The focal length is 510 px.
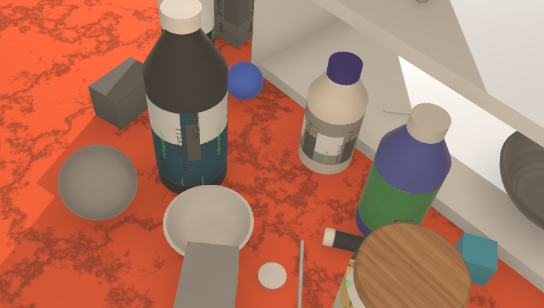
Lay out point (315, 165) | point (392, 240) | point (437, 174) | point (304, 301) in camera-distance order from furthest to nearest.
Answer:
point (315, 165) > point (304, 301) > point (437, 174) > point (392, 240)

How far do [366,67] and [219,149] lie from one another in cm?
24.1

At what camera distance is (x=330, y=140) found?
47.5cm

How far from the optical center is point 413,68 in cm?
61.2

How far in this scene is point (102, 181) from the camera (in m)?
0.416

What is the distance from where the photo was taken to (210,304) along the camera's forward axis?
0.356 meters

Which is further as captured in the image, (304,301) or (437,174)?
(304,301)

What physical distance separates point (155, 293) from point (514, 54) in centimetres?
35.8

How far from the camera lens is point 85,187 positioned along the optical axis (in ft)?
1.354

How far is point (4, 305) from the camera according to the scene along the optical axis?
0.402 meters

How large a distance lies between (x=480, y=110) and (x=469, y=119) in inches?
0.89

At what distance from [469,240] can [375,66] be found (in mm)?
252

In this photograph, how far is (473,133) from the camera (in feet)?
1.790

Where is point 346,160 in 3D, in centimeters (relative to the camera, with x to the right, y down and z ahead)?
(7.4, 0.6, 50.5)

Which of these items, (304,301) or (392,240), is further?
(304,301)

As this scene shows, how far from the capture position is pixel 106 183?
0.417 meters

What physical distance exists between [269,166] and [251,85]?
3.71 inches

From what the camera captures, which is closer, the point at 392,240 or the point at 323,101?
the point at 392,240

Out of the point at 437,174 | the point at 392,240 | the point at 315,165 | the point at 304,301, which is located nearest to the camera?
the point at 392,240

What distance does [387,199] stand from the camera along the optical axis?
1.367 feet

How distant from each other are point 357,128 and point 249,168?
0.380 feet

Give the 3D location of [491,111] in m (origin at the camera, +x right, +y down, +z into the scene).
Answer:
(0.170, -0.033, 0.392)

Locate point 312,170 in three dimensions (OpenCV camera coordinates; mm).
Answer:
(41, 17, 515)
